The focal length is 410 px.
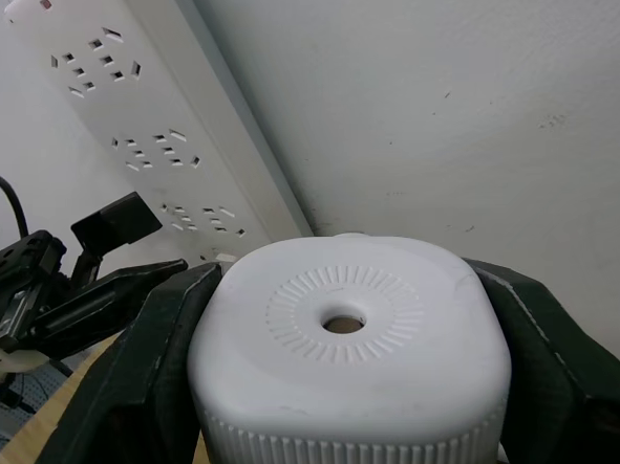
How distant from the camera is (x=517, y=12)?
0.405 ft

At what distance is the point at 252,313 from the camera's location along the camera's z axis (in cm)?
8.0

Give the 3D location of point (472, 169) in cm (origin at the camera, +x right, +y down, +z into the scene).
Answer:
(6.4, -2.5, 16.2)

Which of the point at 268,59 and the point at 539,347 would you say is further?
the point at 268,59

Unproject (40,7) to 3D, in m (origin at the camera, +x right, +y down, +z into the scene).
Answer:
(-0.108, -0.090, 0.159)

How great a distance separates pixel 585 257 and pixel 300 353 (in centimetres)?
14.5

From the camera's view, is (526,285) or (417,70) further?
(417,70)

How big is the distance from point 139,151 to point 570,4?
18.2 centimetres

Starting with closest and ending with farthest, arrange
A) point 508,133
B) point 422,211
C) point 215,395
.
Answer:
1. point 215,395
2. point 508,133
3. point 422,211

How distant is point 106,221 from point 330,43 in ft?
0.604

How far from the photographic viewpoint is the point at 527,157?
14.9cm

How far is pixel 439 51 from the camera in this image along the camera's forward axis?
5.56 inches

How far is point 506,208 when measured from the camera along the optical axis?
166 millimetres

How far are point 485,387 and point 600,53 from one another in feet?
0.369

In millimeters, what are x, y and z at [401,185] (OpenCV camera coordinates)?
(41, -21, 185)

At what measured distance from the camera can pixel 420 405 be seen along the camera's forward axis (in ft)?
0.196

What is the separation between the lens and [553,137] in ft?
0.462

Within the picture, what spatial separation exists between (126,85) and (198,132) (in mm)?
36

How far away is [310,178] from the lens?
21.1 cm

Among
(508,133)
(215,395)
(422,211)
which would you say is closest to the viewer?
(215,395)

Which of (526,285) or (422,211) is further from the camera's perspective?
(422,211)

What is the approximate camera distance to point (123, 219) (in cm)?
26.0

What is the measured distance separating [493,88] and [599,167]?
4.5 cm
